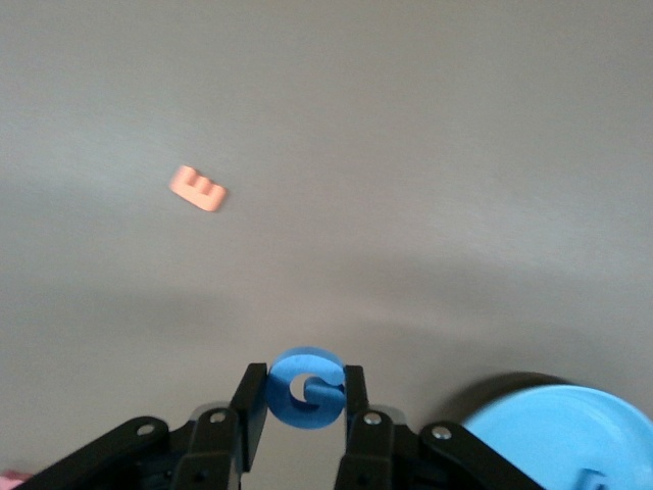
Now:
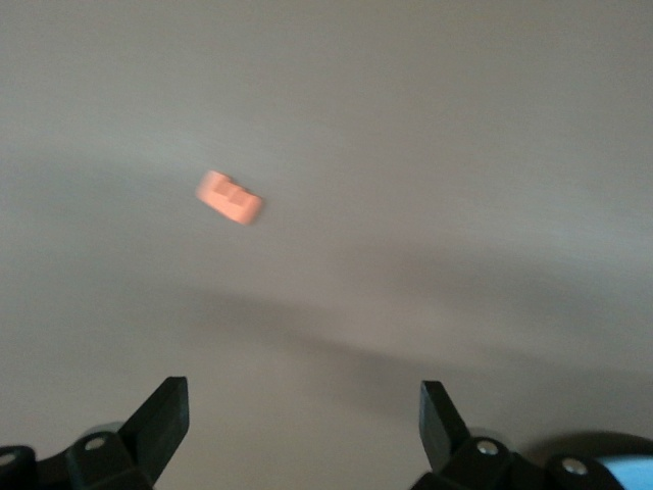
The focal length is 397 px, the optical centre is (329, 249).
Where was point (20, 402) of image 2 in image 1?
[47, 405]
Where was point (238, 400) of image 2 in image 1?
hidden
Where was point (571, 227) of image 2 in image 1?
[529, 213]
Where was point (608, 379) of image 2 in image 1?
[562, 334]
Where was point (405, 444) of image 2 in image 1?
[406, 404]
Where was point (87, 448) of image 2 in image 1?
on the gripper
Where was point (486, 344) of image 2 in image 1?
[467, 314]
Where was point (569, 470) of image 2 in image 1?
on the gripper
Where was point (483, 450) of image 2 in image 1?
on the gripper
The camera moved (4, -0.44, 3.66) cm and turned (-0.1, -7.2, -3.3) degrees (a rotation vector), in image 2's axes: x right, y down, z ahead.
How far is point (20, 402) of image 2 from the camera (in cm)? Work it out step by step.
Same point in image 1: (47, 405)
Lens distortion: small
Corrected for the turn = (47, 405) rotated by (0.1, 7.2, 3.3) degrees = (109, 378)
Parallax in x = 109 - 20 = 89 px
Pixels from centre = 109 - 329 = -220 px
Depth = (focal length · move right - pixels from centre · move ahead) / parallax = (397 · 4 - (-220) · 3.66) / 89 = (1588 - (-805.2)) / 89 = 2393.2 / 89 = 26.9 cm
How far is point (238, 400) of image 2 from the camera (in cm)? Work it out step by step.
Same point in image 1: hidden, so can't triangulate
Depth ≈ 26.0 cm
